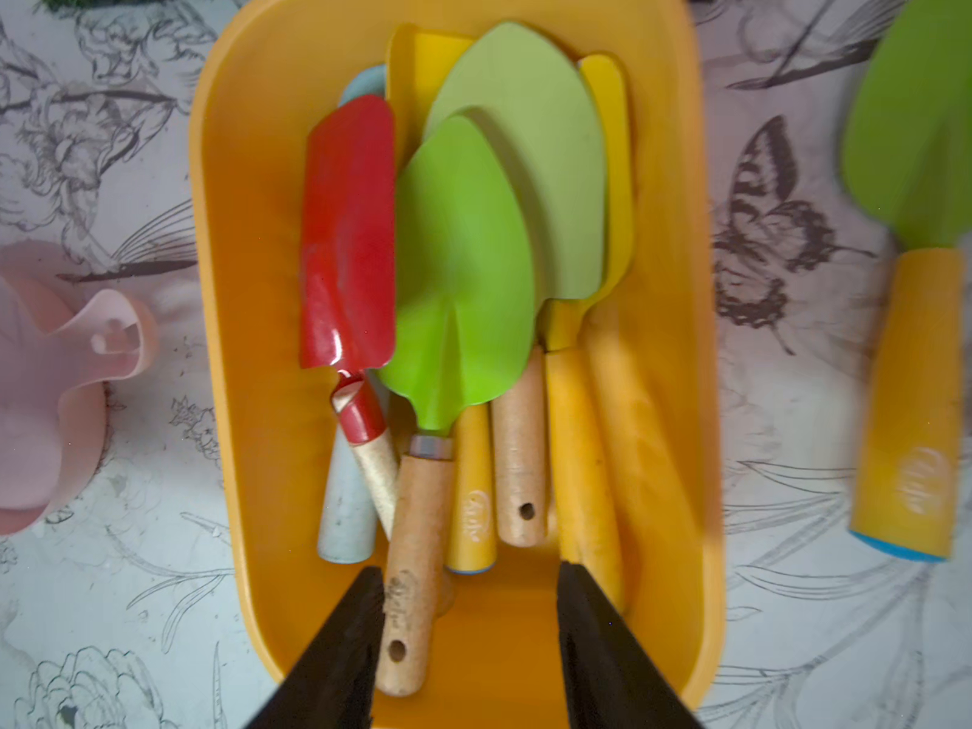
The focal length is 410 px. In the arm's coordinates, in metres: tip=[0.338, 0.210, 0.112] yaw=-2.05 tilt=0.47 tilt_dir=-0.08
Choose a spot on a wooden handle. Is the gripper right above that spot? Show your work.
Wooden handle: at (520, 418)
Where the gripper would land: (509, 482)
Error right in the image ≈ 0.004 m
Error up in the image ≈ 0.025 m
Image right, in the arm's axes = (cos(yaw), sin(yaw)) = (cos(-2.05), sin(-2.05)) = (-0.461, -0.887)
Image up, in the arm's axes = (-sin(yaw), cos(yaw)) = (0.887, -0.461)
Move = error right × image right + error up × image up = 0.004 × (-0.461, -0.887) + 0.025 × (0.887, -0.461) = (0.020, -0.015) m
New position = tip + move = (0.338, 0.210) + (0.020, -0.015) = (0.358, 0.195) m
Length of the move = √(0.020² + (-0.015)²) = 0.025 m
Lined up (within 0.02 m)? 0.025 ≥ 0.02, so no
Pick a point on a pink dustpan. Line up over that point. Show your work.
Pink dustpan: at (22, 360)
Where the gripper would land: (509, 482)
Error right in the image ≈ -0.297 m
Error up in the image ≈ 0.041 m
Image right, in the arm's axes = (cos(yaw), sin(yaw)) = (cos(-2.05), sin(-2.05)) = (-0.461, -0.887)
Image up, in the arm's axes = (-sin(yaw), cos(yaw)) = (0.887, -0.461)
Move = error right × image right + error up × image up = -0.297 × (-0.461, -0.887) + 0.041 × (0.887, -0.461) = (0.173, 0.245) m
New position = tip + move = (0.338, 0.210) + (0.173, 0.245) = (0.511, 0.455) m
Length of the move = √(0.173² + 0.245²) = 0.300 m
Lined up before the move (within 0.02 m)? 0.300 ≥ 0.02, so no
